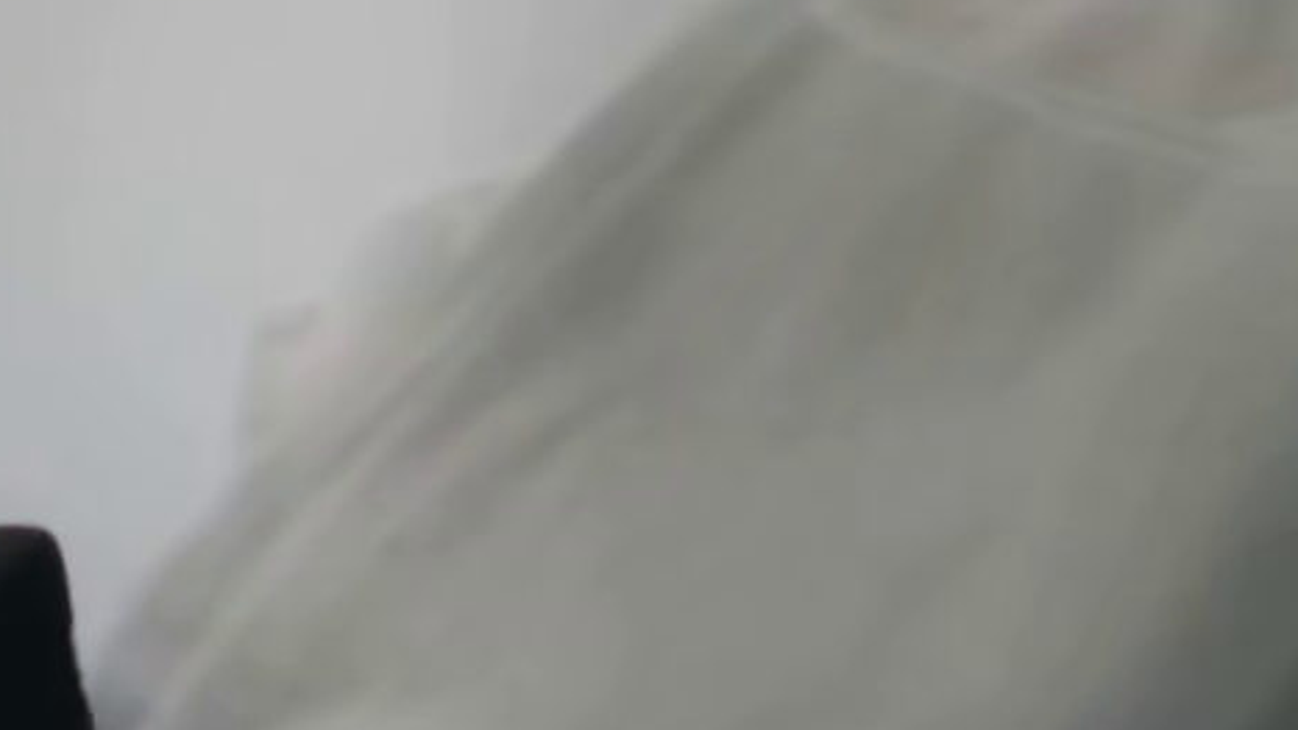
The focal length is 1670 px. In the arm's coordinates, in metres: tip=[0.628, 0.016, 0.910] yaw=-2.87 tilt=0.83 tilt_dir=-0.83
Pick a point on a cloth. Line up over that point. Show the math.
Cloth: pixel (934, 410)
Going straight down, the gripper lands at: (1223, 658)
Error right in the picture ≈ -0.048 m
Error up in the picture ≈ 0.045 m
Picture right, in the arm's axes = (cos(yaw), sin(yaw)) = (cos(-2.87), sin(-2.87)) = (-0.963, -0.268)
Picture up, in the arm's axes = (-sin(yaw), cos(yaw)) = (0.268, -0.963)
Move = error right * picture right + error up * picture up = -0.048 * (-0.963, -0.268) + 0.045 * (0.268, -0.963) = (0.058, -0.030) m
New position = tip + move = (0.628, 0.016) + (0.058, -0.030) = (0.686, -0.014) m
Distance to move = sqrt(0.058^2 + (-0.030)^2) = 0.065 m
Lined up before the move (within 0.02 m)? 0.065 >= 0.02, so no
